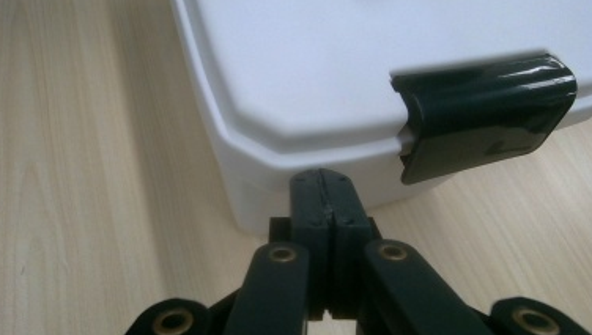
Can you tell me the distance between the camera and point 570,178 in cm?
29.0

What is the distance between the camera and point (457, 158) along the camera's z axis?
0.465 feet

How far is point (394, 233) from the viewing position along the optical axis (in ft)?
0.786

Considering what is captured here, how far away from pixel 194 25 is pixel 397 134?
0.088 metres

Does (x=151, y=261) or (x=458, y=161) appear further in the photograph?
(x=151, y=261)

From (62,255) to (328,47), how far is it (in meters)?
0.189

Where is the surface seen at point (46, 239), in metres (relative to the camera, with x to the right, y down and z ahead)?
(-0.149, 0.043, 0.196)

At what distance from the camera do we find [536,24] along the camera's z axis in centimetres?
15.4

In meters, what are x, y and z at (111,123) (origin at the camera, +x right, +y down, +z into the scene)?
(-0.129, -0.031, 0.233)

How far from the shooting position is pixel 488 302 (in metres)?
0.232

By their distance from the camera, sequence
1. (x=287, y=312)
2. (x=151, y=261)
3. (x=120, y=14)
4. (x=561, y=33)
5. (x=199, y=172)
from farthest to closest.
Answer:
(x=120, y=14), (x=199, y=172), (x=151, y=261), (x=561, y=33), (x=287, y=312)

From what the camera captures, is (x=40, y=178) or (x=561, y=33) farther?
(x=40, y=178)

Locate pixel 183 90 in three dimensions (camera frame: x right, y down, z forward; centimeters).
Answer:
(-8.5, -5.8, 25.7)

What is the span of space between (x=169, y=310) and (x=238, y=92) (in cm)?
7.7

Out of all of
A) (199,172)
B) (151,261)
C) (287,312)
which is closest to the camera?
(287,312)

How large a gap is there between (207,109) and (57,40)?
211 mm

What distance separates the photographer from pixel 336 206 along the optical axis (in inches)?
3.41

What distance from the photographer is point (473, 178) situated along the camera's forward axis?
0.271m

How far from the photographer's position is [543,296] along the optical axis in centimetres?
24.2

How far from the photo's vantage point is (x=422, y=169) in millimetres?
142

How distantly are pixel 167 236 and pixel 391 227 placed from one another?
150 mm

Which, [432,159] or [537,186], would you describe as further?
[537,186]

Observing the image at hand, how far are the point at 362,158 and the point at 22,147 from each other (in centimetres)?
22.1
